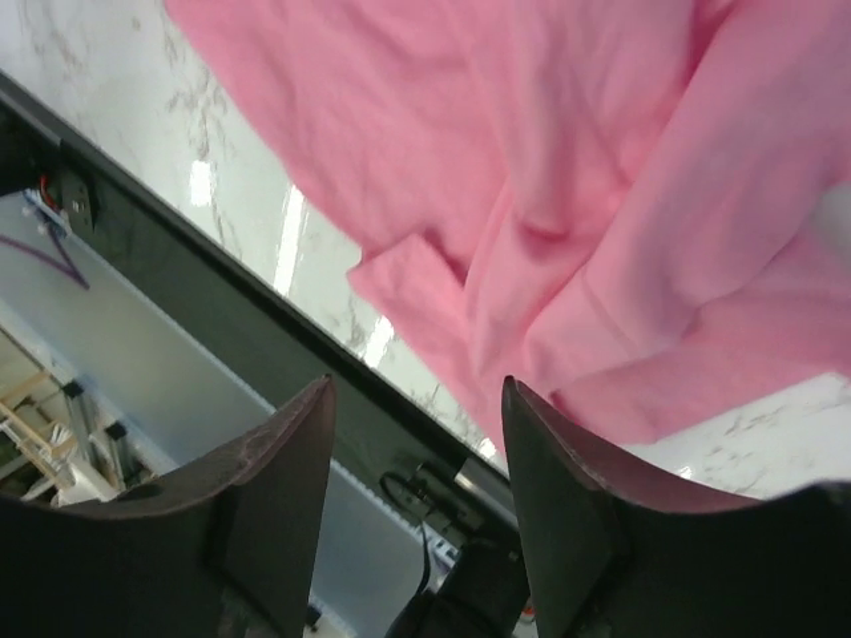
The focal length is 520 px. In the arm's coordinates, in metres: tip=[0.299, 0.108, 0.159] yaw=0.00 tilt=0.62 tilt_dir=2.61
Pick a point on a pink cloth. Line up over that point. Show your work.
Pink cloth: pixel (575, 185)
Going straight down, the gripper lands at: (551, 249)
Gap right in the image: about 0.004 m
Gap up in the image: about 0.028 m
Image right, in the arm's axes = (cos(yaw), sin(yaw)) = (cos(0.00), sin(0.00)) = (1.000, 0.000)
Image up, in the arm's axes = (-sin(yaw), cos(yaw)) = (0.000, 1.000)
Move = gap right * image right + gap up * image up = 0.004 * (1.000, 0.000) + 0.028 * (0.000, 1.000) = (0.004, 0.028) m
New position = tip + move = (0.299, 0.108) + (0.004, 0.028) = (0.303, 0.136) m
Length of the move = sqrt(0.004^2 + 0.028^2) = 0.028 m
Lined up before the move (within 0.02 m)? 0.028 >= 0.02, so no
